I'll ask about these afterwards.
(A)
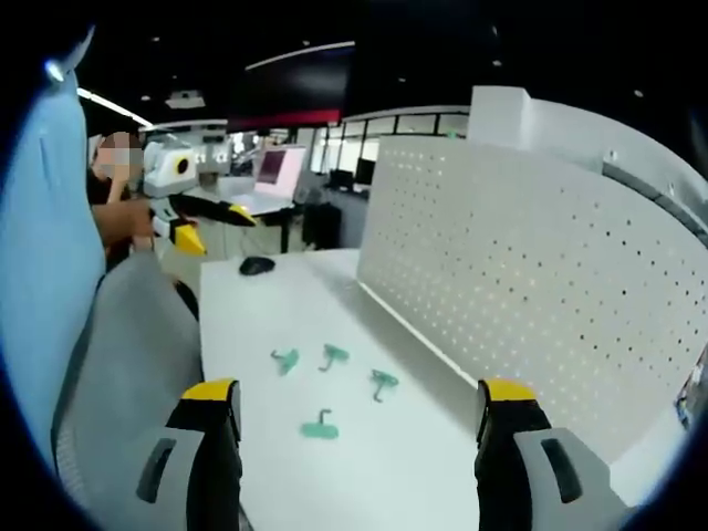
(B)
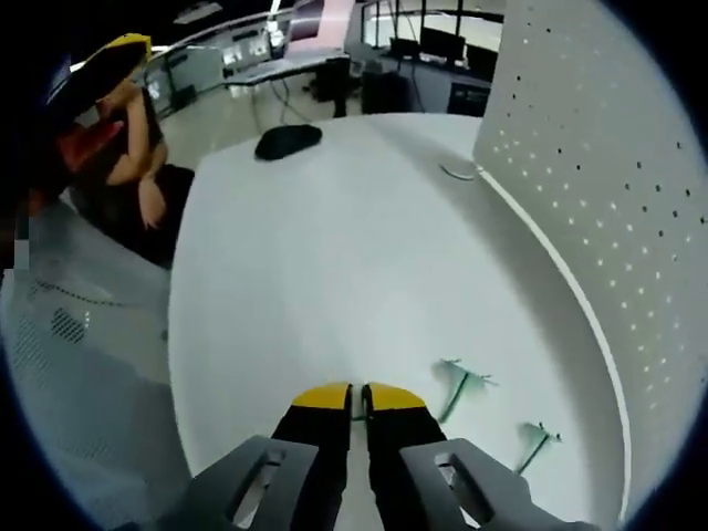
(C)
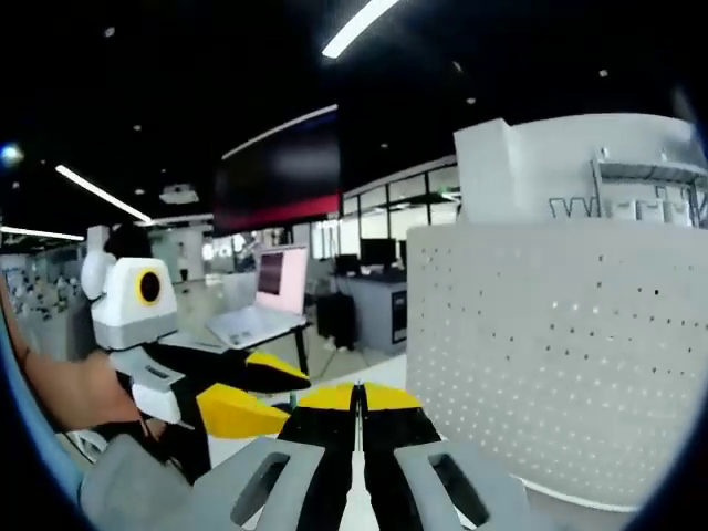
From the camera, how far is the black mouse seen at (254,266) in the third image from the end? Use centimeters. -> 55.8cm.
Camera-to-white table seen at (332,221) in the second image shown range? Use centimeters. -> 21.3cm.
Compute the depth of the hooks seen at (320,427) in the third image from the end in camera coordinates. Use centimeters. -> 24.0cm.
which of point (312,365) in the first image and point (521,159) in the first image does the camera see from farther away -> Point (312,365) in the first image.
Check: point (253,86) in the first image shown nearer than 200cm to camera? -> Yes.
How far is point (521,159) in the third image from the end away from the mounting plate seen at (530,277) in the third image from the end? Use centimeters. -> 16.0cm.
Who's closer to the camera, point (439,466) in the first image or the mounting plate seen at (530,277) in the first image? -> Point (439,466) in the first image.
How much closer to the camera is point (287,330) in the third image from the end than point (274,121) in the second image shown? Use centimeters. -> 181.7cm.
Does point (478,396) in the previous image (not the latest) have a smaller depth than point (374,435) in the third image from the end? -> Yes.
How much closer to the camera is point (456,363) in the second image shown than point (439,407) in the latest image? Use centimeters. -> 20.2cm.
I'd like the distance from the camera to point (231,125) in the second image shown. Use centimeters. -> 216.0cm.
